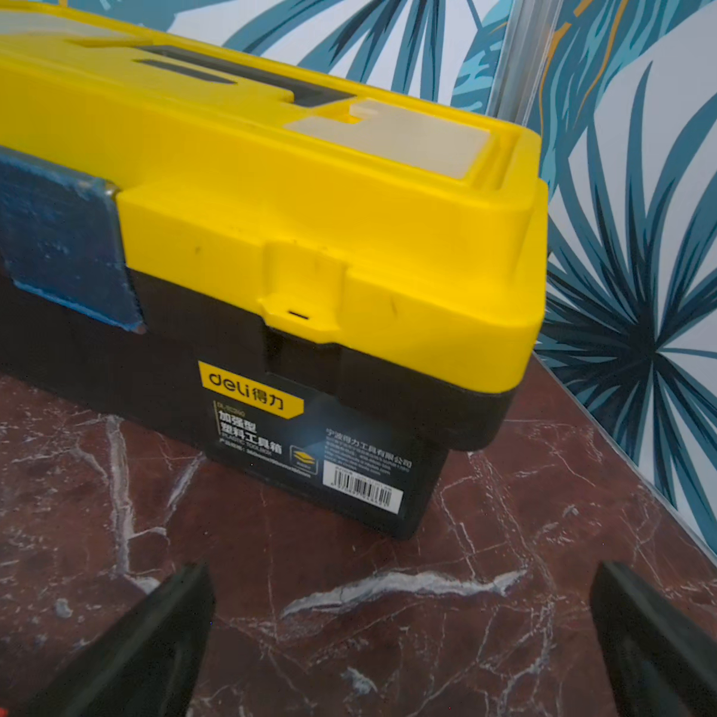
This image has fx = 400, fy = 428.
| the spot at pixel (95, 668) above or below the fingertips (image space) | below |
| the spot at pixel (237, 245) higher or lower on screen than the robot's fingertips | higher |
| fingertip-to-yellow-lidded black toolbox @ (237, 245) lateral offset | left: 0.05m |
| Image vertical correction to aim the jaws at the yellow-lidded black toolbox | up |
